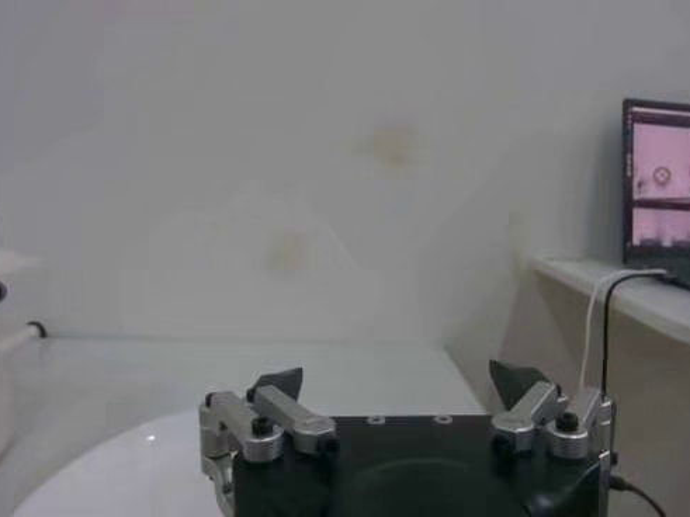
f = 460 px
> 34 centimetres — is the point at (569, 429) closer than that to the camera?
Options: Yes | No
Yes
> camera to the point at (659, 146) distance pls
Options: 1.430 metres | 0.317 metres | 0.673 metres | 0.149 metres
0.673 metres
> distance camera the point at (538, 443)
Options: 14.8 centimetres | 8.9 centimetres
14.8 centimetres
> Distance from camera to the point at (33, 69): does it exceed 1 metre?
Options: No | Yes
No
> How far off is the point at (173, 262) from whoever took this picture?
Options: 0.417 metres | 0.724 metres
0.724 metres
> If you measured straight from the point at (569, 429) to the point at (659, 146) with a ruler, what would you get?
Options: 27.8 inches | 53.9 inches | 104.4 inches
27.8 inches
